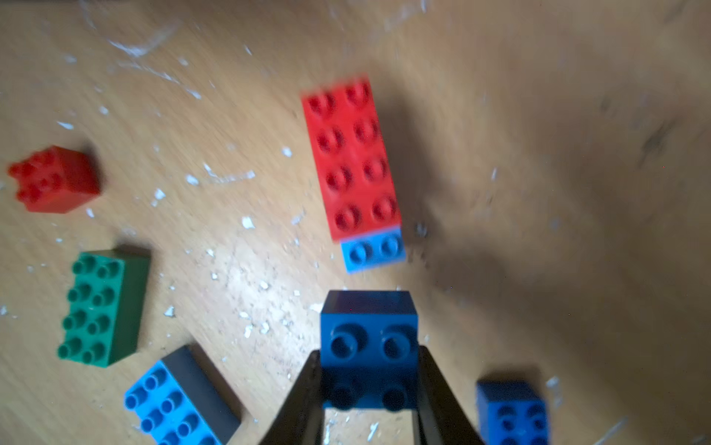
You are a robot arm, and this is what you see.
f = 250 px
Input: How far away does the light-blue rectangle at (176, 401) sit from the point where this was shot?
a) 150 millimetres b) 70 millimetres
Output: a) 150 millimetres
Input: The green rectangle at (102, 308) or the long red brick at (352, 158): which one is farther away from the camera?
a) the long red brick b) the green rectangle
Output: b) the green rectangle
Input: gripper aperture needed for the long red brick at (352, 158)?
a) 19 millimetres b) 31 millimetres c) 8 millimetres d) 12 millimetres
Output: b) 31 millimetres
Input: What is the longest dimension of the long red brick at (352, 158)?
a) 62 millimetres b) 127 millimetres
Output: a) 62 millimetres
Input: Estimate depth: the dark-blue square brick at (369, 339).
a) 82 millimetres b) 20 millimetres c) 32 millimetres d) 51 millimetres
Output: a) 82 millimetres
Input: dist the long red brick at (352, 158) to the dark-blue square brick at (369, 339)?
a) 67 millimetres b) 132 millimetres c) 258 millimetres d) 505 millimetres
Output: a) 67 millimetres
